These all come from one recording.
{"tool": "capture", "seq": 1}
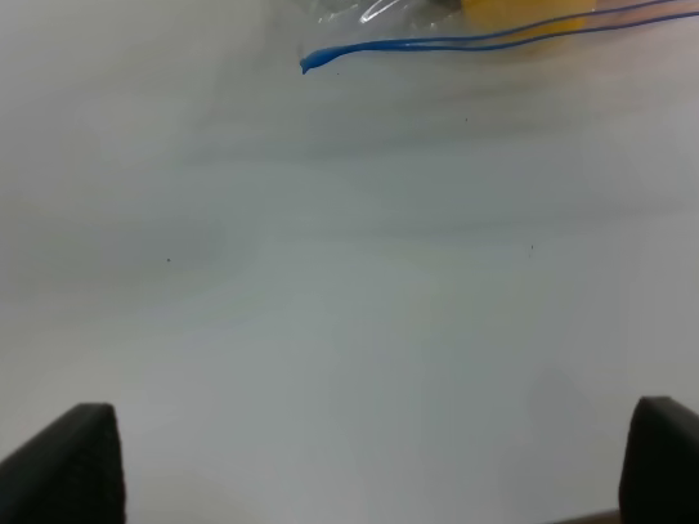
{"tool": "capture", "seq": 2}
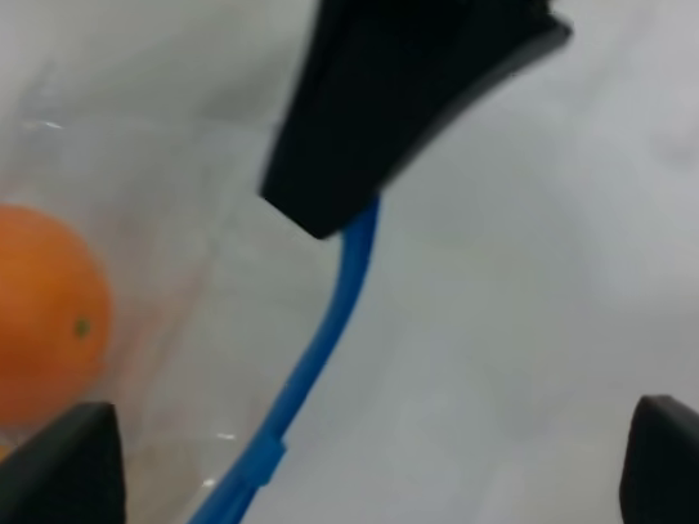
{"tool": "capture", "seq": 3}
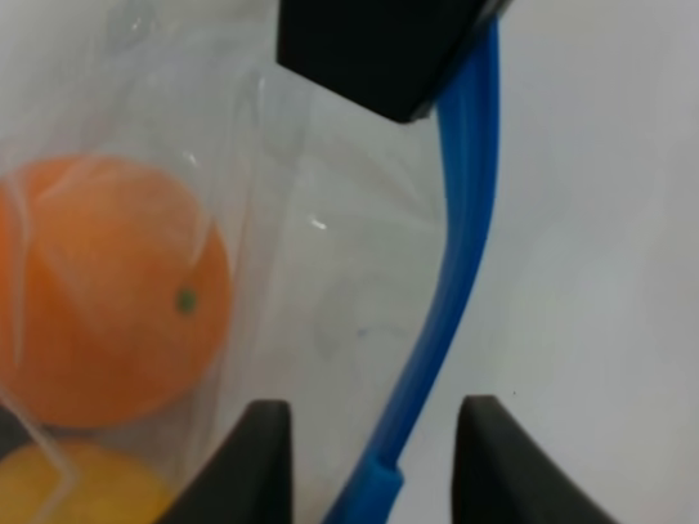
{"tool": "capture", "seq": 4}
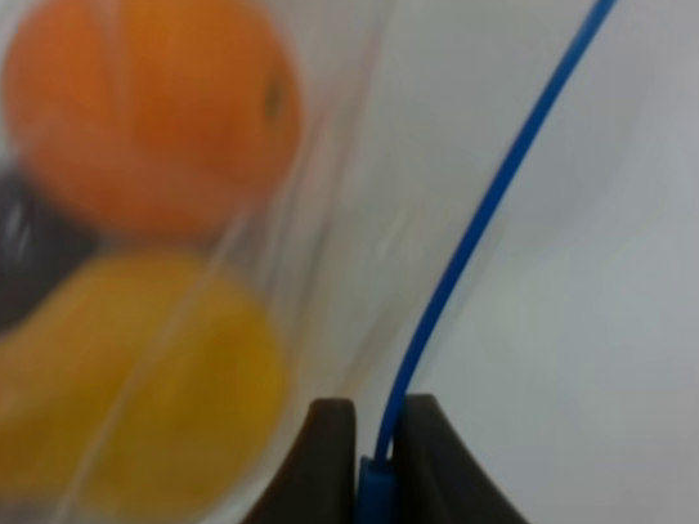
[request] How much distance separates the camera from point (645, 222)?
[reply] About 20.2 cm.
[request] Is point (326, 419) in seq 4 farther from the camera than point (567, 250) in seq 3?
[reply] Nope.
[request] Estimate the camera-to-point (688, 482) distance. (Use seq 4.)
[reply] About 18.9 cm.
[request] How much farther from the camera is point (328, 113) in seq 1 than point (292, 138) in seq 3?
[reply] 20.5 cm.
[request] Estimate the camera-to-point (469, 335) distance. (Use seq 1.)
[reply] About 39.7 cm.
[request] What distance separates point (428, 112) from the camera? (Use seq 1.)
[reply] About 47.0 cm.
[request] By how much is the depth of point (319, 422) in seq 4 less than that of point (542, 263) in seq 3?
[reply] 11.6 cm.
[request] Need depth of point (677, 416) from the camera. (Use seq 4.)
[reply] About 19.2 cm.
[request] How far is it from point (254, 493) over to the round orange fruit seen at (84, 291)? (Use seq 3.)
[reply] About 16.9 cm.
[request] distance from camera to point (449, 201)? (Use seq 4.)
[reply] About 22.3 cm.
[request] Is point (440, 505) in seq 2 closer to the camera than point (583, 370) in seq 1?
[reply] Yep.
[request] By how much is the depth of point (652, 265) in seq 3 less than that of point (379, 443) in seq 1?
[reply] 15.0 cm.
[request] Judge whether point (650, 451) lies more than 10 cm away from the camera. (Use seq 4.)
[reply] Yep.
